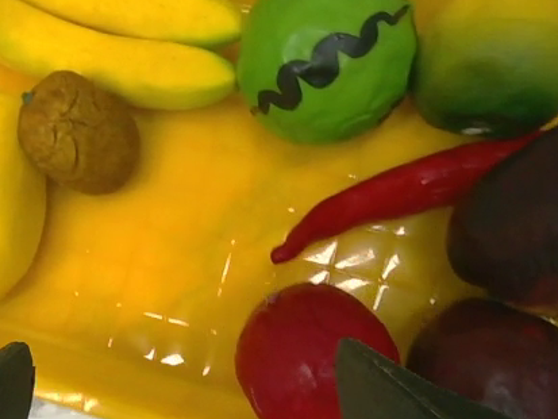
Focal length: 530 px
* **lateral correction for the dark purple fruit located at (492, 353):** Right by 13 centimetres
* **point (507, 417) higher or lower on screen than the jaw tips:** Lower
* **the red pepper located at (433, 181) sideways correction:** Right by 12 centimetres
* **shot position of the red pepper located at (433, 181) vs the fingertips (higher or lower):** Higher
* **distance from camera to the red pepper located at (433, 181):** 26 centimetres
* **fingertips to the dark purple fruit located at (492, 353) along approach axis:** 4 centimetres
